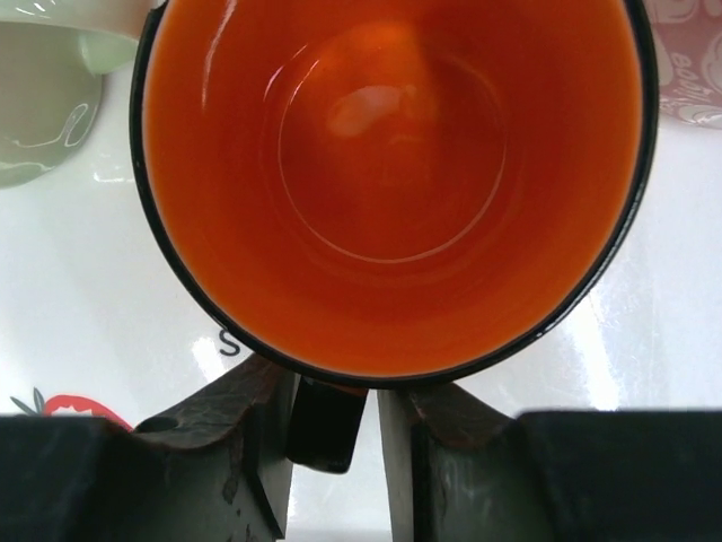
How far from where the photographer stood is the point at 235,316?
94mm

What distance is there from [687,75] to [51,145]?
0.181m

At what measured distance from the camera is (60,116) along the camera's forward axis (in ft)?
0.482

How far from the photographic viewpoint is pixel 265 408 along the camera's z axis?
0.088 meters

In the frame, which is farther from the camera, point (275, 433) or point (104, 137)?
point (104, 137)

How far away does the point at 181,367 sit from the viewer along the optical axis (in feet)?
0.607

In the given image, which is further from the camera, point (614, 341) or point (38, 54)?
point (614, 341)

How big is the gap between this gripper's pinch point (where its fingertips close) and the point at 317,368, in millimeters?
58

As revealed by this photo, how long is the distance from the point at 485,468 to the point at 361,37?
11.9 cm

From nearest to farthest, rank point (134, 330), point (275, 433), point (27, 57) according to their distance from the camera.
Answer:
1. point (275, 433)
2. point (27, 57)
3. point (134, 330)

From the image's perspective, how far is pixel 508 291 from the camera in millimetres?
97

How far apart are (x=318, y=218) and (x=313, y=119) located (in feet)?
0.092

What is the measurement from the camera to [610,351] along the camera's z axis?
0.566ft

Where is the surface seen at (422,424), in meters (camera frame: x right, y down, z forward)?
(0.009, 0.023, 0.074)

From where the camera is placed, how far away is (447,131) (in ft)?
0.442

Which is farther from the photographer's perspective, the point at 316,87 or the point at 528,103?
the point at 316,87

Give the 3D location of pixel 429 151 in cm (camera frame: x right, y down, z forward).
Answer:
(1.9, -3.3, 13.8)

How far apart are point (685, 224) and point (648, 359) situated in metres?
0.048

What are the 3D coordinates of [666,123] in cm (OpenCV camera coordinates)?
(9.6, -4.7, 15.6)

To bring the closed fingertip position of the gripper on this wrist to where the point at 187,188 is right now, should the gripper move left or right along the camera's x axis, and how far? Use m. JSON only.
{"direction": "left", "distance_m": 0.029}

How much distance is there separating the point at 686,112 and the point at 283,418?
13.7cm

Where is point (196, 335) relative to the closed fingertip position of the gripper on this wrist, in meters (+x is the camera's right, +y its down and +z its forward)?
(-0.055, 0.005, 0.033)

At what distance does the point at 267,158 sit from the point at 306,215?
0.062 feet

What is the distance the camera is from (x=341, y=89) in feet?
0.453

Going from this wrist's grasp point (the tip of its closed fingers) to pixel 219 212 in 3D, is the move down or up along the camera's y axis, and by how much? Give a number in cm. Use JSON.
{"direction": "up", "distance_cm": 3.3}

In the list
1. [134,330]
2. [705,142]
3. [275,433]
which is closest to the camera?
[275,433]

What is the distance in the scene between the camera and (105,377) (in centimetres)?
18.8
